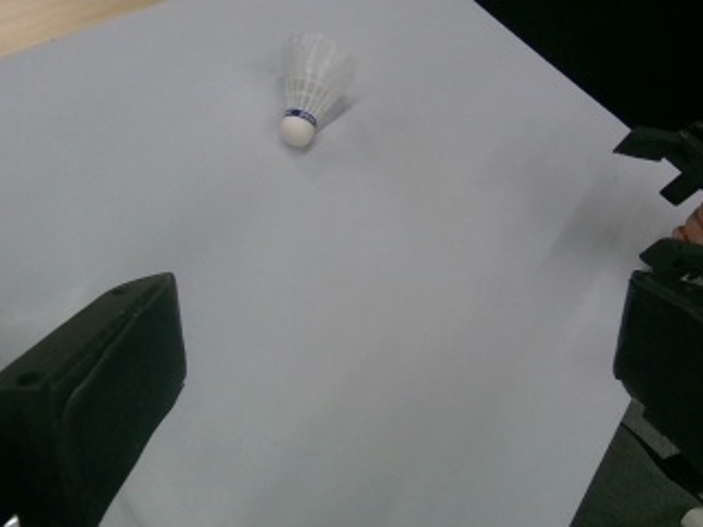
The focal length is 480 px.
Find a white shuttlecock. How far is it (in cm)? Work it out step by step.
Position in the image: (317, 60)
Endpoints: (317, 127), (320, 37)
Size in pixels = √((320 - 317)² + (127 - 37)²) = 90 px
Real size ≈ 6.7 cm
Distance = focal length · real size / size in pixels = 480 · 6.7 / 90 = 35.7 cm
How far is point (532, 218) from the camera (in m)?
0.416
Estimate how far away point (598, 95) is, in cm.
60.7
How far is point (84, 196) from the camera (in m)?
0.309
